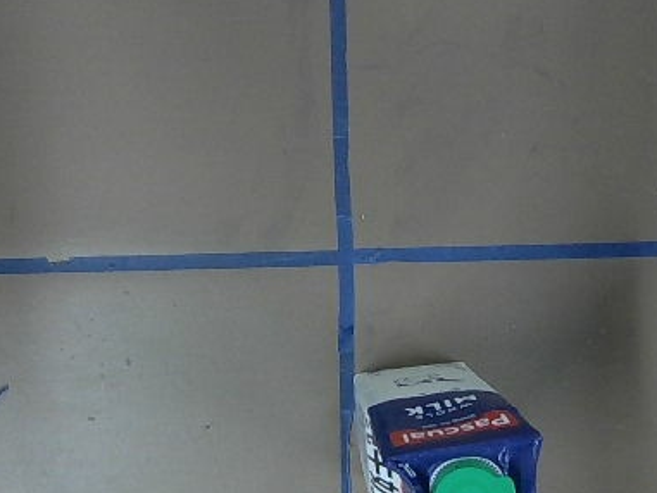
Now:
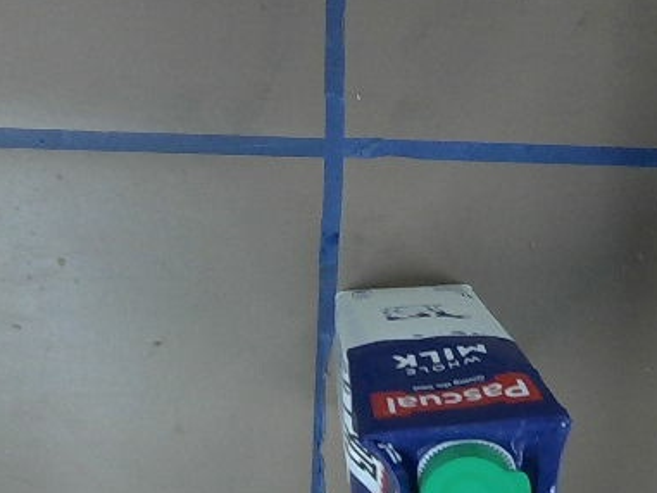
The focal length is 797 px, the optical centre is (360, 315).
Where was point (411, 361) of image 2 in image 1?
[419, 410]
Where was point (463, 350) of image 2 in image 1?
[458, 400]
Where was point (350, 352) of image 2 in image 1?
[371, 409]
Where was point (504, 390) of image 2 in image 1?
[491, 421]
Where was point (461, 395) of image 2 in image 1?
[458, 428]
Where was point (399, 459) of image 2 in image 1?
[414, 475]
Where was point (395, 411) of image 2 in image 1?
[409, 441]
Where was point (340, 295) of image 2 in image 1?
[358, 376]
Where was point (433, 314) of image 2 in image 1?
[434, 380]
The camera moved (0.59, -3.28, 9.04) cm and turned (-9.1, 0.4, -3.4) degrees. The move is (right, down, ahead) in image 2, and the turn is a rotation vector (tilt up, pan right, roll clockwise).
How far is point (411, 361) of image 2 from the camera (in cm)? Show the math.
In image 1: (419, 410)
Lens distortion: small
Corrected for the turn = (419, 410) rotated by (9.1, -0.4, 3.4) degrees = (411, 286)
Parallax in y = 286 − 361 = -75 px
Pixels from centre = 286 − 315 = -29 px
Depth = (focal length × move down − pixels from centre × move ahead) ÷ parallax = (797 × (-3.28) − (-29) × 9.04) ÷ (-75) = (-2614.16 − (-262.16)) ÷ (-75) = -2352 ÷ (-75) = 31.4 cm
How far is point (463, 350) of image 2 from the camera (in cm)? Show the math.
In image 1: (458, 400)
Lens distortion: small
Corrected for the turn = (458, 400) rotated by (9.1, -0.4, 3.4) degrees = (450, 279)
Parallax in y = 279 − 350 = -71 px
Pixels from centre = 279 − 315 = -36 px
Depth = (focal length × move down − pixels from centre × move ahead) ÷ parallax = (797 × (-3.28) − (-36) × 9.04) ÷ (-71) = (-2614.16 − (-325.44)) ÷ (-71) = -2288.72 ÷ (-71) = 32.2 cm
